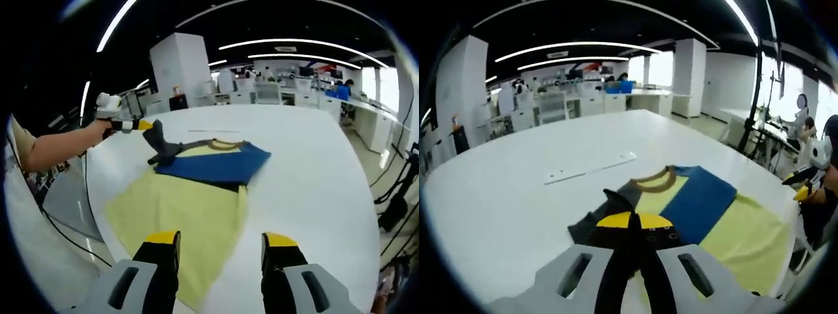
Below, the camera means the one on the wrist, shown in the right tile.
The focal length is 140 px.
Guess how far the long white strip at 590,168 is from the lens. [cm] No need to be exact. approximately 39 centimetres
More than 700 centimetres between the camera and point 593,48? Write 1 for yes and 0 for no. 0
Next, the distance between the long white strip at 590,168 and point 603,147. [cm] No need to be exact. approximately 12 centimetres
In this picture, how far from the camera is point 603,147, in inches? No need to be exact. approximately 19 inches
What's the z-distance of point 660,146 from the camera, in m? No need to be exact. approximately 0.52 metres
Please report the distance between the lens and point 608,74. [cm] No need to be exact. approximately 437 centimetres
